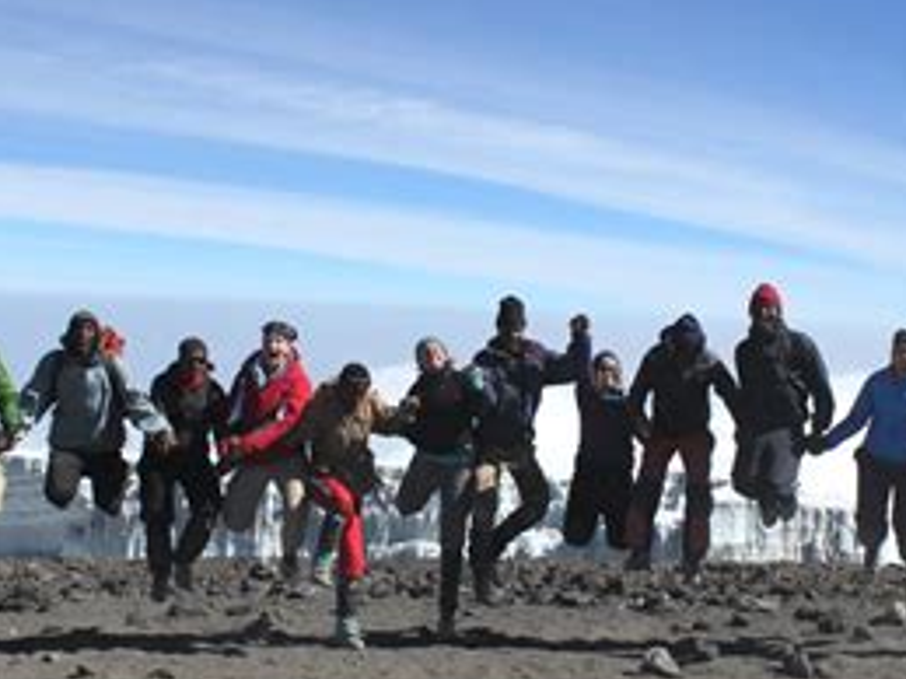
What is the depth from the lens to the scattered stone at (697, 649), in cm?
1140.6
